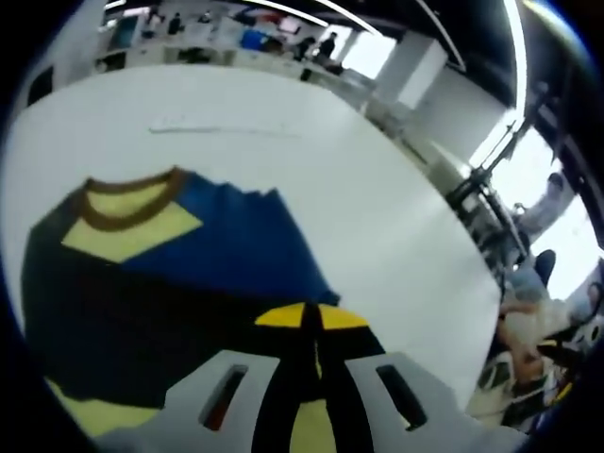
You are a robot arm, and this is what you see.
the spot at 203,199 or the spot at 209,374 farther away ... spot at 203,199
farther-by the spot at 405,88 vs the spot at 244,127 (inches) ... 100.7
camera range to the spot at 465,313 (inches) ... 9.8
